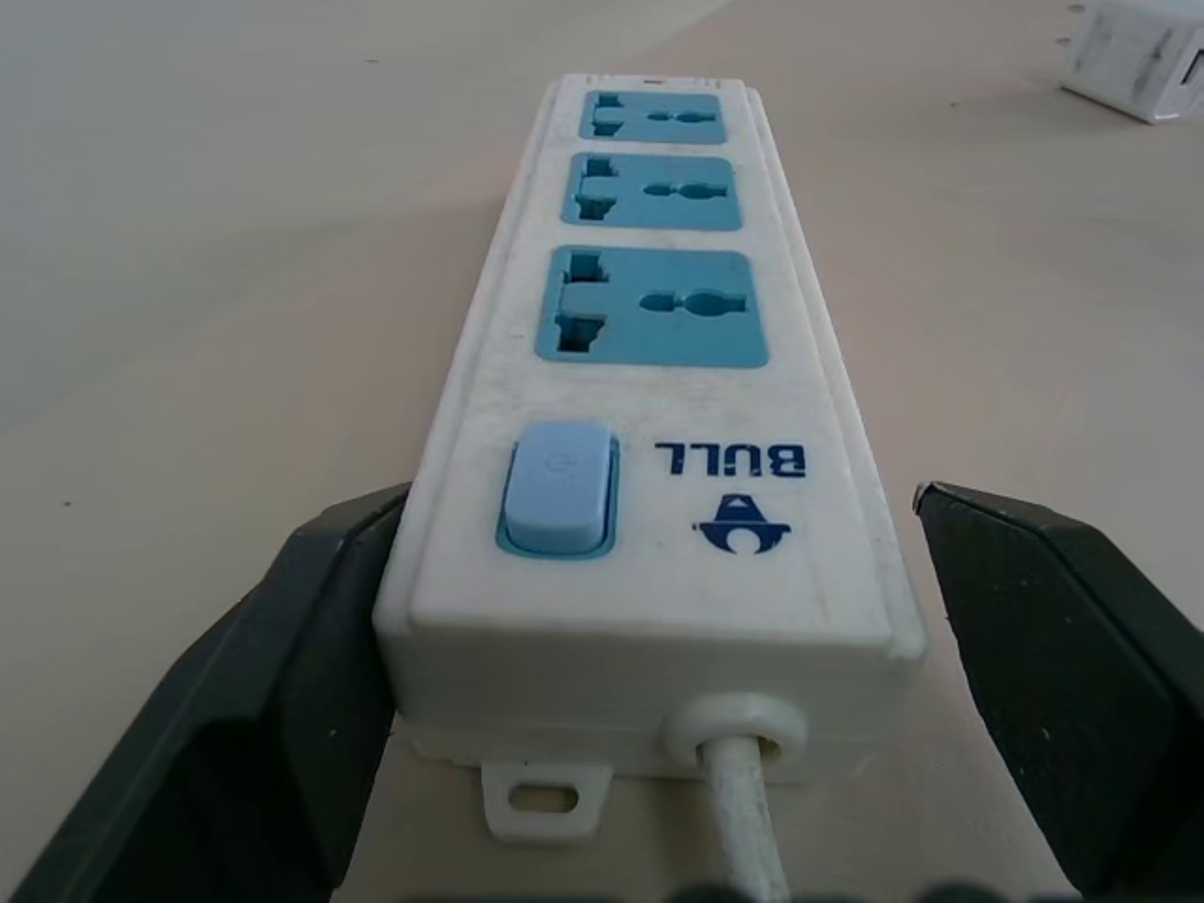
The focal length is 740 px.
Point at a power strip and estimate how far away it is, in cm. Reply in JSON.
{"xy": [646, 565], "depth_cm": 7.5}
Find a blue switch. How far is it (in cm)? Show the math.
Pixel: (557, 503)
Endpoints: (507, 485), (611, 491)
Apparent span = sqrt((611 - 507)^2 + (491 - 485)^2) = 104 px
True span: about 1.1 cm
Distance from the camera = focal length * true span / apparent span = 740 * 1.1 / 104 = 7.8 cm
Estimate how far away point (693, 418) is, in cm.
9.1
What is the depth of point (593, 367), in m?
0.10
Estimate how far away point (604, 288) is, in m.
0.11
